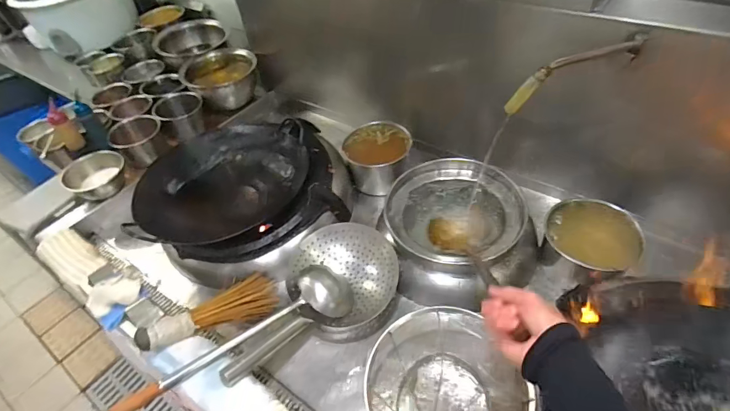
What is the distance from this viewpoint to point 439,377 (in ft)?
2.680

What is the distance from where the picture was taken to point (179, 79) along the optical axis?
142.2 centimetres

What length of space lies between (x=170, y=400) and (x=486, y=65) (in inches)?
65.48

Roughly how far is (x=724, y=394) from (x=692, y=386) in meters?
0.043

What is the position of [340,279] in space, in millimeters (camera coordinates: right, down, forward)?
(-57, 171, 952)

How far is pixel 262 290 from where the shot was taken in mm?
947

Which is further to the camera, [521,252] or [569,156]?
[569,156]

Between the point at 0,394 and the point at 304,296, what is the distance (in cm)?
163.5

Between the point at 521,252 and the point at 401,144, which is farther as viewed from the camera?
the point at 401,144

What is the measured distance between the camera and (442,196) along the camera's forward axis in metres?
0.982

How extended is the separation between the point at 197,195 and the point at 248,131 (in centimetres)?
24.6

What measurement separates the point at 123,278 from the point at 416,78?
1131 millimetres

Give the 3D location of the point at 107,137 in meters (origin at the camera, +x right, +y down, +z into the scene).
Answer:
(-0.796, -0.211, 1.269)

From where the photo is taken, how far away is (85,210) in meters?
1.191

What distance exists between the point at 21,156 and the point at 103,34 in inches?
35.95

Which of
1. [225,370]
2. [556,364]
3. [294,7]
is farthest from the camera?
[294,7]

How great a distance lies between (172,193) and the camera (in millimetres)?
1085

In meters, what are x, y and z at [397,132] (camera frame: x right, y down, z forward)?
(0.093, -0.211, 1.182)

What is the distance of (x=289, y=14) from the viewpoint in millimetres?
1497

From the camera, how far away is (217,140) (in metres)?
1.186

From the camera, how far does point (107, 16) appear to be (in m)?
1.728

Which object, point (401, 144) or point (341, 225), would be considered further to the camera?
point (401, 144)

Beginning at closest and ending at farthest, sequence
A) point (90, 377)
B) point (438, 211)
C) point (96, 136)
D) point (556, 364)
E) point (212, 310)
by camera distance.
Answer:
point (556, 364) < point (212, 310) < point (438, 211) < point (96, 136) < point (90, 377)
